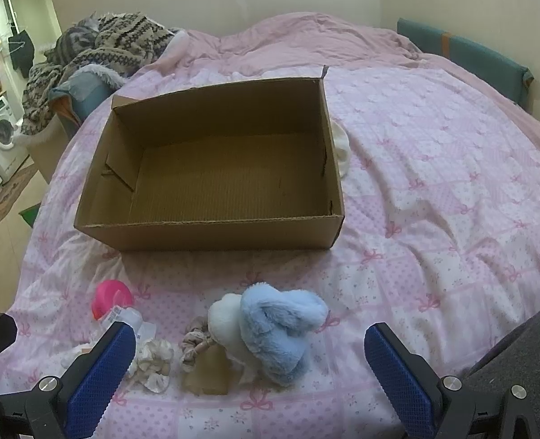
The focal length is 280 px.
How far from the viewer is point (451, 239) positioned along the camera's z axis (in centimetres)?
28.9

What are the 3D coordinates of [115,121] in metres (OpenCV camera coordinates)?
(-0.212, -0.143, 0.327)

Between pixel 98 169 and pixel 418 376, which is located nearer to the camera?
pixel 418 376

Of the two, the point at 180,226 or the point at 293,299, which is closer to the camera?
the point at 293,299

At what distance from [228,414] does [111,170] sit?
324 millimetres

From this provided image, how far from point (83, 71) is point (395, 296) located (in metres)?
0.872

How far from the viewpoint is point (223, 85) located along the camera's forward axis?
12.17 inches

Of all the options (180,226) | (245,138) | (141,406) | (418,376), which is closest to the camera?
(418,376)

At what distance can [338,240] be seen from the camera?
12.58 inches

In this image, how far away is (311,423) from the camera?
16.7 cm

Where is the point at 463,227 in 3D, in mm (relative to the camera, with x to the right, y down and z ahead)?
(255, 3, 300)

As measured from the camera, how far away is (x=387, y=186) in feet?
1.243

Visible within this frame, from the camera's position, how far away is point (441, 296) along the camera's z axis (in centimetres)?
23.0

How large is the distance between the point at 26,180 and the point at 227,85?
97.73 inches

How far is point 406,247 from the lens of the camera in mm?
298

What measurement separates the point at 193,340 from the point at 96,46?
1.099m

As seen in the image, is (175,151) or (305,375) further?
(175,151)

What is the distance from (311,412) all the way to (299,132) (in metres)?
0.348

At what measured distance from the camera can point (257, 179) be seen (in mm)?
367

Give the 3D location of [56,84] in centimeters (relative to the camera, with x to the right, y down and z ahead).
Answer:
(-66.8, -46.4, 61.3)

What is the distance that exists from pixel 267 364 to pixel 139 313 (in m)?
0.175

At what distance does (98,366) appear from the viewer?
0.223 feet

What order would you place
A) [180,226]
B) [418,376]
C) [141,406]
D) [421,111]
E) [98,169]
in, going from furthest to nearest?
[421,111]
[98,169]
[180,226]
[141,406]
[418,376]
